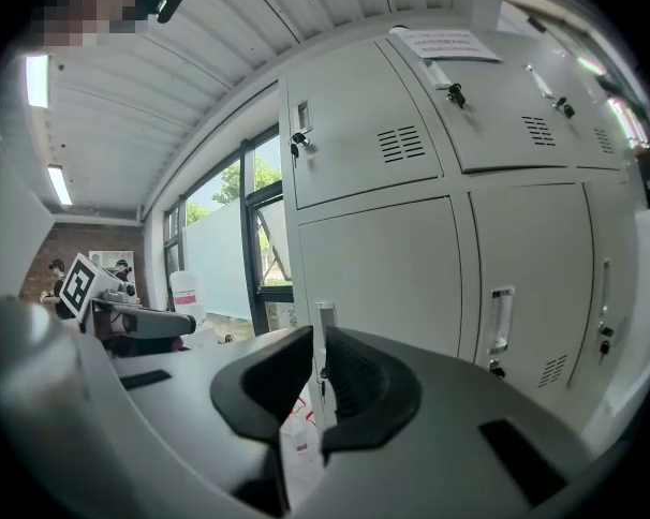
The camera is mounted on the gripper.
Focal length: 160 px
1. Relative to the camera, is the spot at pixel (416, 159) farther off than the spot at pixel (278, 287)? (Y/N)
N
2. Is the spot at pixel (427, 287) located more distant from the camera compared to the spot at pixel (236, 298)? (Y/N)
N
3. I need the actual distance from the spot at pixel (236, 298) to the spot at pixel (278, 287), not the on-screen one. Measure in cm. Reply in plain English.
The distance of the spot at pixel (236, 298) from the spot at pixel (278, 287) is about 71.5 cm.
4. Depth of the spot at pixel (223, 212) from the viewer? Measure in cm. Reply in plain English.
In this image, the depth of the spot at pixel (223, 212) is roughly 161.1 cm.
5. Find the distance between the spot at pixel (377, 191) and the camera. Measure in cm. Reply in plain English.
The spot at pixel (377, 191) has a depth from the camera of 24.1 cm.
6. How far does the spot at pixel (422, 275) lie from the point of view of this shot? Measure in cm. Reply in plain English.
In camera coordinates, the spot at pixel (422, 275) has a depth of 22.2 cm.
